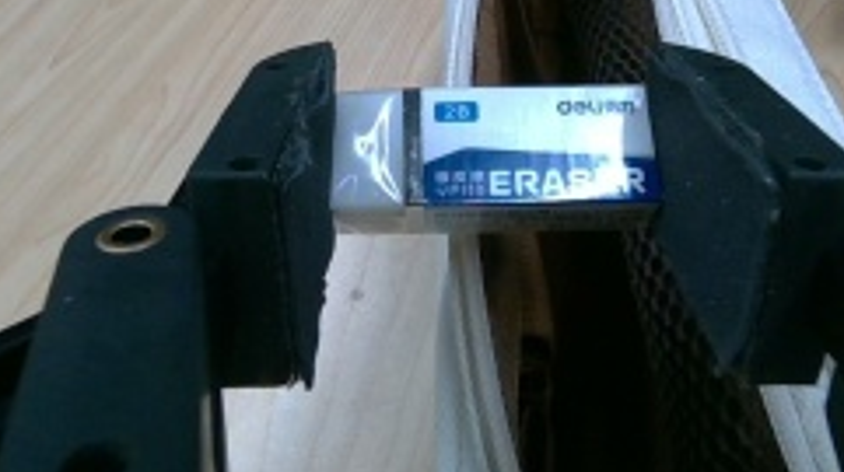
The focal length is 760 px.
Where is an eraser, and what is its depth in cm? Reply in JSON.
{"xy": [495, 159], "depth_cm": 10.2}
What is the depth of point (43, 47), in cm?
33.8
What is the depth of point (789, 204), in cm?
7.6
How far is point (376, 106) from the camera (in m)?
0.105
